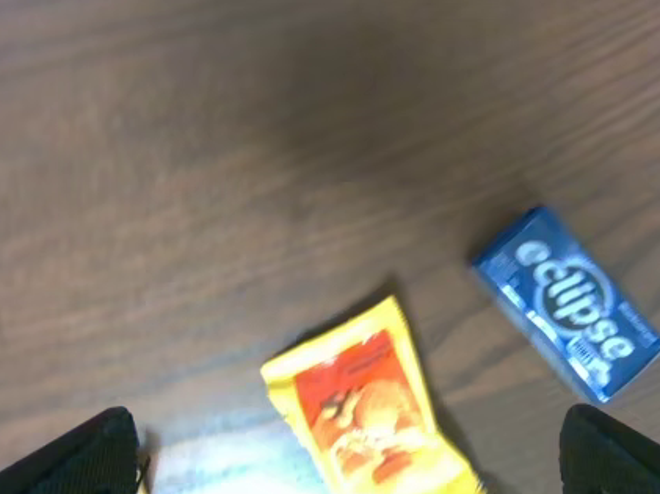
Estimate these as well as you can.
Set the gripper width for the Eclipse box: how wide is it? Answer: 40 millimetres
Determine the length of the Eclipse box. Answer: 78 millimetres
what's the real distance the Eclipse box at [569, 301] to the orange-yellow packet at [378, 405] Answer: 88 millimetres
